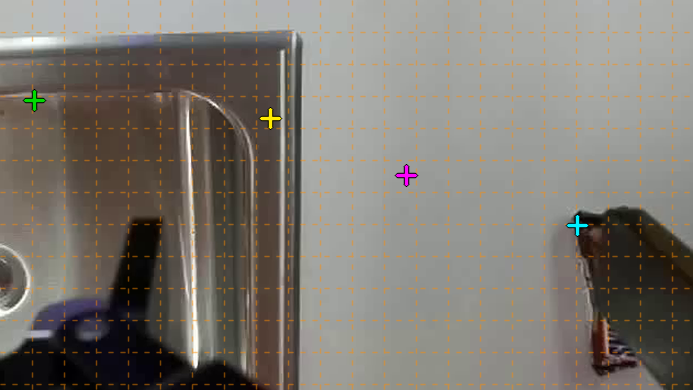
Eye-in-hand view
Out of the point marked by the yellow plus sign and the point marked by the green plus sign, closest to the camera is the point marked by the yellow plus sign.
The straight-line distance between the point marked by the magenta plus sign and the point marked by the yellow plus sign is 9.8 centimeters.
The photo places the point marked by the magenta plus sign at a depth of 52.8 centimeters.
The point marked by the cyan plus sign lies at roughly 55.7 centimeters from the camera.
